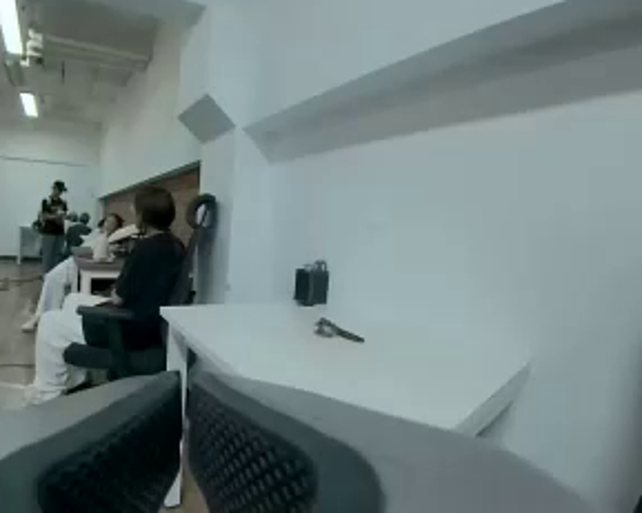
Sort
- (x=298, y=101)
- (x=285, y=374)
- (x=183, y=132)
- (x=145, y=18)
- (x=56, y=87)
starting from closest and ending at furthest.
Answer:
(x=285, y=374) → (x=298, y=101) → (x=183, y=132) → (x=145, y=18) → (x=56, y=87)

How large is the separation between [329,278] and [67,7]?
3611 mm

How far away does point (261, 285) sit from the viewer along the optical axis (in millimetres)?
1630

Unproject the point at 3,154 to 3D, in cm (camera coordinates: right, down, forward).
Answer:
(-489.7, -154.5, 350.7)

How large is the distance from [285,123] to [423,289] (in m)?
0.901

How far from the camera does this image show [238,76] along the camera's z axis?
1453mm

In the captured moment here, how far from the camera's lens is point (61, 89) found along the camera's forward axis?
3541mm

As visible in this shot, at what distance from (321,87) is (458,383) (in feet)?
3.199

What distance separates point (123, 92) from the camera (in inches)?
158.13

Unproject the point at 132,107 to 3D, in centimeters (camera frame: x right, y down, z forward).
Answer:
(-228.8, -190.1, 349.5)

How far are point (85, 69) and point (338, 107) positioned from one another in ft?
13.730

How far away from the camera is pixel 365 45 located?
0.983 m

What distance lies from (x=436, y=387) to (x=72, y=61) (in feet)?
15.831

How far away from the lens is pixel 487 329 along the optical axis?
0.941 meters

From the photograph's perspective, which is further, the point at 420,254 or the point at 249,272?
the point at 249,272

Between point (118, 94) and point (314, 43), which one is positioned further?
point (118, 94)

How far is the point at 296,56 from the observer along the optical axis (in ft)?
3.982

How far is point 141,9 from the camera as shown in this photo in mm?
1351

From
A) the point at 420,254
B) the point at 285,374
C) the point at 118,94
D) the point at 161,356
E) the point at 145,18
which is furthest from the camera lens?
the point at 118,94

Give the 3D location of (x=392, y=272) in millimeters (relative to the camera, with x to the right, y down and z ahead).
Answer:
(229, 51, 1157)

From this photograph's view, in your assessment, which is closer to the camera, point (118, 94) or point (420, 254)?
point (420, 254)

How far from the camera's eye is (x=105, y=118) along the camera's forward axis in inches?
178.04

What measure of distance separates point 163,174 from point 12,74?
10.058ft
